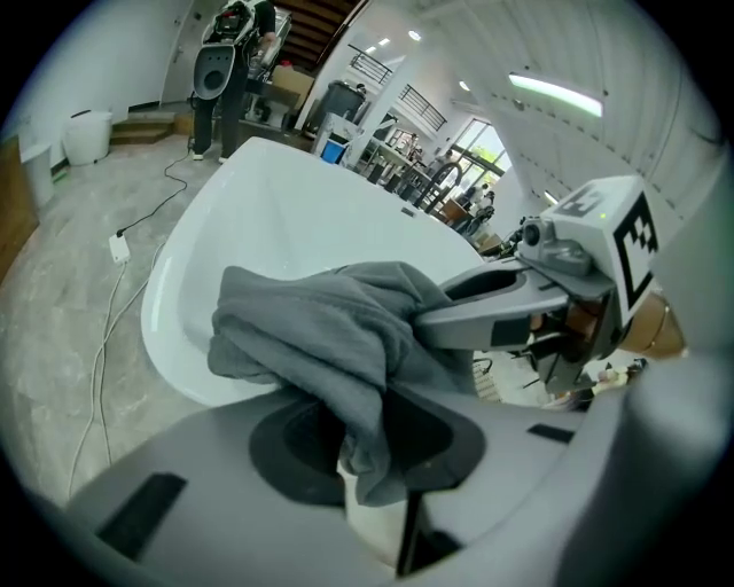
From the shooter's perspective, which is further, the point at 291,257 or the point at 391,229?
the point at 391,229

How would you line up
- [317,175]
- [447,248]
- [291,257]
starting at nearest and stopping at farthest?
[317,175] < [291,257] < [447,248]

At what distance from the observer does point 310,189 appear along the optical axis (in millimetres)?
566

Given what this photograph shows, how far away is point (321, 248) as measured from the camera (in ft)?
2.490

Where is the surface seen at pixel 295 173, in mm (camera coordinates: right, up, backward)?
(-238, 414, -506)

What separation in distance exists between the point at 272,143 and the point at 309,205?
259 millimetres

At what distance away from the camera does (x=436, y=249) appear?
1.092 m

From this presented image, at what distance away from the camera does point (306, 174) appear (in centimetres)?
52.6

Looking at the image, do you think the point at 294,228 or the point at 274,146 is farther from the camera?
the point at 294,228

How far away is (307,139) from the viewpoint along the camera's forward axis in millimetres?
1889

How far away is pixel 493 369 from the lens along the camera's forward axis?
1389 mm

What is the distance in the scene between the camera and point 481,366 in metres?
0.581

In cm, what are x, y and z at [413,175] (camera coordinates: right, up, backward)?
(93.0, 218.8, -280.5)

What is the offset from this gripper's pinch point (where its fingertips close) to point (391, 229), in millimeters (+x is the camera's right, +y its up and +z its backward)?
(133, 372, -731)

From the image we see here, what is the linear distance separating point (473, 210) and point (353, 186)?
12.673ft

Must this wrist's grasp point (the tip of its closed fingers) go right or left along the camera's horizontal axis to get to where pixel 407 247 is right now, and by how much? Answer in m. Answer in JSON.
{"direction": "right", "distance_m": 0.247}

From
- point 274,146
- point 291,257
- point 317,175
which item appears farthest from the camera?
point 291,257

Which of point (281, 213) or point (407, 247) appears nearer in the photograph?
point (281, 213)

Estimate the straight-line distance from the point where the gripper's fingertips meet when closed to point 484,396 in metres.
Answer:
0.808

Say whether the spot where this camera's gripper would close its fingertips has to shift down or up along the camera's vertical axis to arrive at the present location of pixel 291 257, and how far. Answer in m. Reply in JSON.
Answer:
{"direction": "up", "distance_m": 0.203}

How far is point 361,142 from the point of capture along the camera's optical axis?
6.677 feet

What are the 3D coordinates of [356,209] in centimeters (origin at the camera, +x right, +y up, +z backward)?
(-3.3, 35.7, -69.5)

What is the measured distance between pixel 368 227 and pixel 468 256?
2.787 ft

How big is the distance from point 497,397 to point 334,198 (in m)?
1.067

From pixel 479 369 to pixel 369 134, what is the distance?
2.963 metres

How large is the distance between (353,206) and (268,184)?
1.129 ft

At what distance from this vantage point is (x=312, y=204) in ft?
1.997
